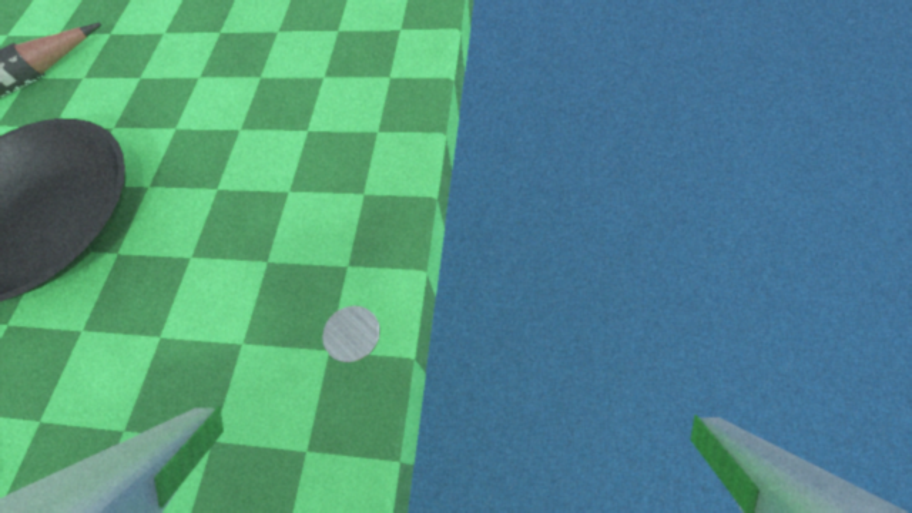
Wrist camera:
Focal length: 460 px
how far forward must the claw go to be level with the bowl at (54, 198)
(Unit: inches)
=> About 5 in.
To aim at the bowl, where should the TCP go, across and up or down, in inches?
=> Just 7 in left and 1 in up.
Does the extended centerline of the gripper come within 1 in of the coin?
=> no
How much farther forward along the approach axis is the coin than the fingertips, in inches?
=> Still 3 in.
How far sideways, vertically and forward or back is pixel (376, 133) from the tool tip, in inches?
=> 2 in left, 2 in up and 5 in forward in the gripper frame.
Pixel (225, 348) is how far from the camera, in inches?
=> It's about 7 in away.
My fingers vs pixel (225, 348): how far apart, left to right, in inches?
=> Something like 3 in left.
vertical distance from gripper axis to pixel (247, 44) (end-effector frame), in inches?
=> 4 in up.
